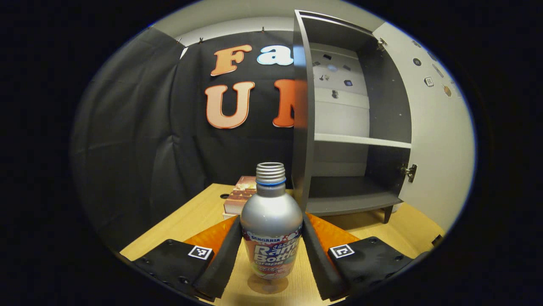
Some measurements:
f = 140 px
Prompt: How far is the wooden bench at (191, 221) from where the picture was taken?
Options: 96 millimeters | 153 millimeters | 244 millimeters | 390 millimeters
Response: 390 millimeters

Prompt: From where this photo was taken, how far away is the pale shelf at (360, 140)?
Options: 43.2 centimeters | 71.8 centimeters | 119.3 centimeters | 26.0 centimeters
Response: 26.0 centimeters

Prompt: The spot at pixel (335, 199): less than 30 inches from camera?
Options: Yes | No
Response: Yes

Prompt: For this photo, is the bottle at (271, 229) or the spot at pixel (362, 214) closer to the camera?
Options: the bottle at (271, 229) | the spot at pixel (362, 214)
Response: the bottle at (271, 229)

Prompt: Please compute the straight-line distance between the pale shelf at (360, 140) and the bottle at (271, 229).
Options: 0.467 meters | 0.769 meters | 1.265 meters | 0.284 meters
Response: 0.284 meters

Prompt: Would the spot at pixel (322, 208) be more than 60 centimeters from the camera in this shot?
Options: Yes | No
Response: No

